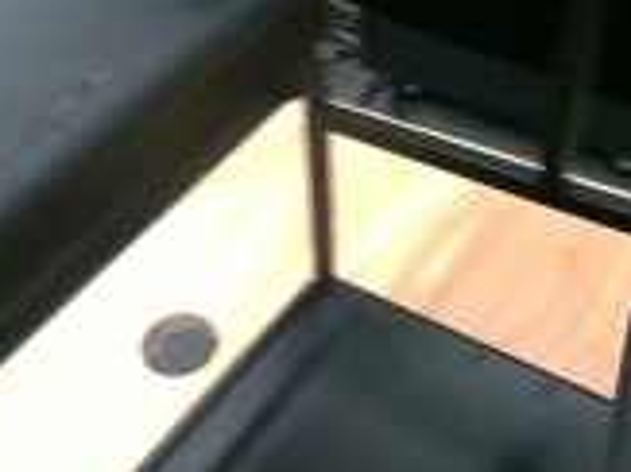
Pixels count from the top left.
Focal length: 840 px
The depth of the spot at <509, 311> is 0.505 meters.
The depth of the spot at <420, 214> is 0.566 meters.
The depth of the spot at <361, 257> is 0.540 meters.
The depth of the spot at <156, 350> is 0.493 meters.
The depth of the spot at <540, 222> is 0.558 meters.
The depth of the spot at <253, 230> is 0.569 meters.
